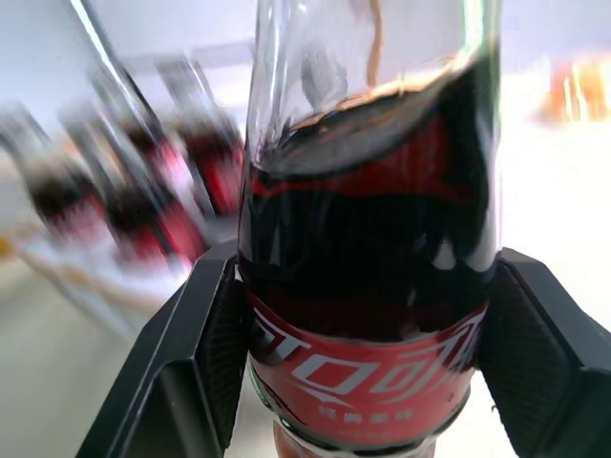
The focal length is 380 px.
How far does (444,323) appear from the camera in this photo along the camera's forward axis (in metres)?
0.063

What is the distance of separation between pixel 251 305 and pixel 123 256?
0.190 metres

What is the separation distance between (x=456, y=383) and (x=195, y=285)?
0.052 m

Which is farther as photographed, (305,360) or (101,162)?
(101,162)

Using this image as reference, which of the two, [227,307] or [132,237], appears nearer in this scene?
[227,307]

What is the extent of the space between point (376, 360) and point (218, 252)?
3.9 centimetres

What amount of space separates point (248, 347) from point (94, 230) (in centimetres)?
24.8

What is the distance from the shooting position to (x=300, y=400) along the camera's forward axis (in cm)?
7.0

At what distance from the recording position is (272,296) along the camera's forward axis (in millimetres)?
65

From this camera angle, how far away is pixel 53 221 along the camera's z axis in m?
0.269

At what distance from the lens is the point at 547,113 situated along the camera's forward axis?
437 millimetres

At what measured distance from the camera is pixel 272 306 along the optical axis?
6.5cm

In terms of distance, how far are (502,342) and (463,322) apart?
0.012 metres

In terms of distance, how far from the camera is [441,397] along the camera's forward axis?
69 mm

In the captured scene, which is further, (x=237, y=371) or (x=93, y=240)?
(x=93, y=240)

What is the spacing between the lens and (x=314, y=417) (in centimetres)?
7.0

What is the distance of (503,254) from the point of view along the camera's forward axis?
0.076 meters

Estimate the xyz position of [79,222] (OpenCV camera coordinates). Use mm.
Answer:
(-161, -3, 273)

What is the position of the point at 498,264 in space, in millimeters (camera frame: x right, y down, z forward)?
(39, 7, 73)

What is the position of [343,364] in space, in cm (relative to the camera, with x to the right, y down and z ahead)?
(0.7, 2.3, 6.2)
